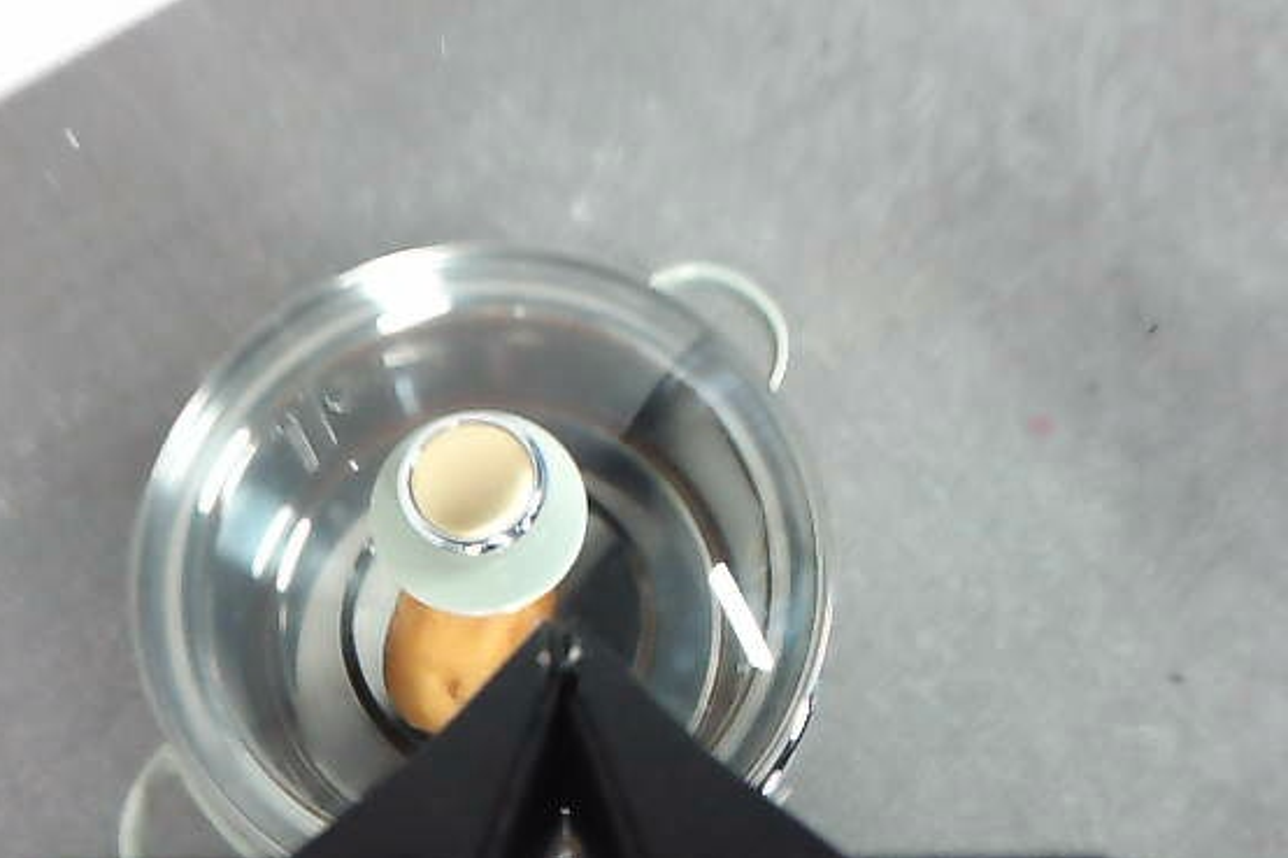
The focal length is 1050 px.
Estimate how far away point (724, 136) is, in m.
0.606
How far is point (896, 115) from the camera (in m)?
0.613
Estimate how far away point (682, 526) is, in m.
0.457
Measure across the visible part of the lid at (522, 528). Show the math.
Actual size ~ 24.1 cm
Opposite edges: (133, 580), (810, 490)
Size in the image = sqrt((810 - 133)**2 + (580 - 490)**2) = 683 px
